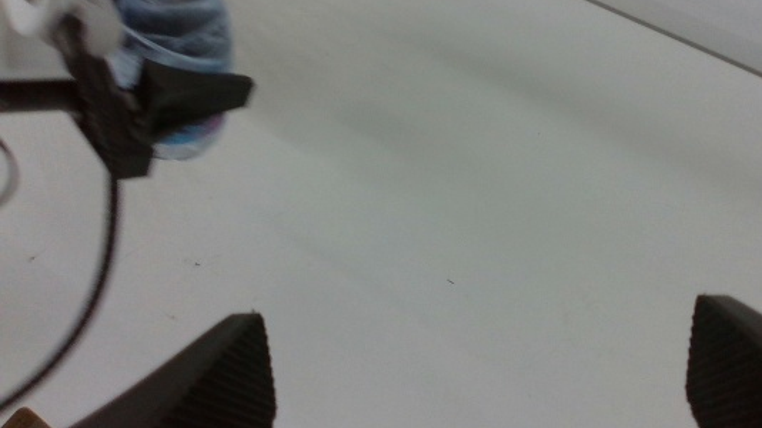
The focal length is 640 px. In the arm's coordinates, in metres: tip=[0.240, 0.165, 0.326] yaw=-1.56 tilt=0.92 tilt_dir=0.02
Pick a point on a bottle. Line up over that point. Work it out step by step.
Bottle: at (169, 0)
Where the gripper would land: below the picture
Gap right in the picture ≈ -0.157 m
Gap up in the picture ≈ 0.231 m
Picture right, in the arm's axes = (cos(yaw), sin(yaw)) = (cos(-1.56), sin(-1.56)) = (0.011, -1.000)
Picture up, in the arm's axes = (-sin(yaw), cos(yaw)) = (1.000, 0.011)
Move = gap right × picture right + gap up × picture up = -0.157 × (0.011, -1.000) + 0.231 × (1.000, 0.011) = (0.229, 0.160) m
New position = tip + move = (0.240, 0.165) + (0.229, 0.160) = (0.469, 0.325) m
Length of the move = √(0.229² + 0.160²) = 0.279 m
Lined up before moving (within 0.02 m)? 0.279 ≥ 0.02, so no
